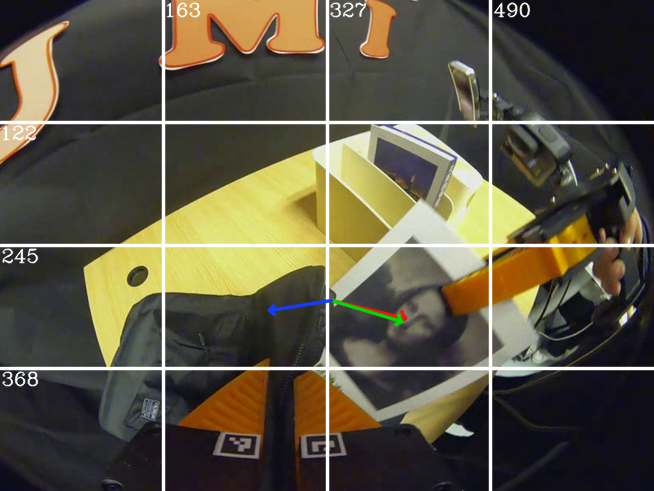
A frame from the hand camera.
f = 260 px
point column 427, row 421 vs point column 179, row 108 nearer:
point column 427, row 421
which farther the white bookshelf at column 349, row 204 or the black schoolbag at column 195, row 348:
the white bookshelf
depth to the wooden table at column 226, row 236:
51.1 cm
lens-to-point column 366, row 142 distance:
47.6 cm
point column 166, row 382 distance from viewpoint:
24.8 cm
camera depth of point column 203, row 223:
53.0 cm
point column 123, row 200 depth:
40.5 cm
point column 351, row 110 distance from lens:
68.2 cm
